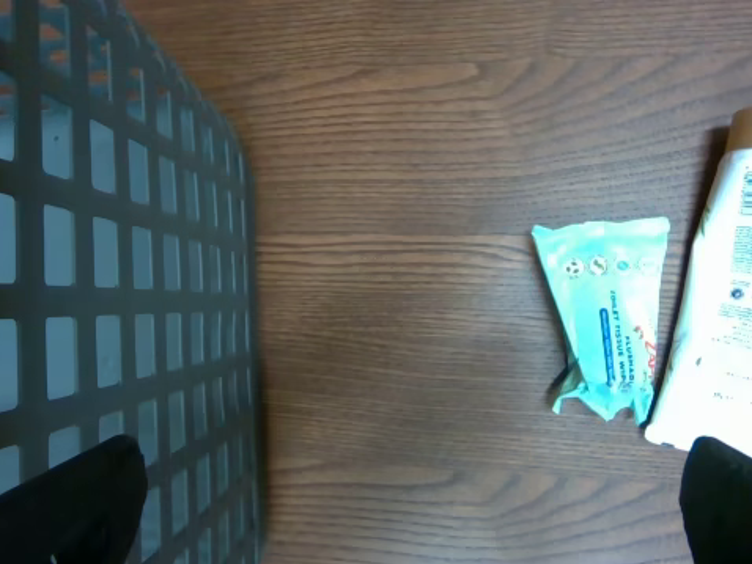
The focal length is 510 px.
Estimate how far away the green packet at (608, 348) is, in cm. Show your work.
True span ≈ 12.2 cm
Opposite edges: (600, 221), (613, 417)
Span in the image = sqrt((613 - 600)^2 + (417 - 221)^2) = 196 px
Distance = focal length * true span / span in the image = 510 * 12.2 / 196 = 31.7 cm
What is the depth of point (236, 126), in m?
0.385
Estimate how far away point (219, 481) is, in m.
0.287
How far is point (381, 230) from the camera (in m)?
0.366
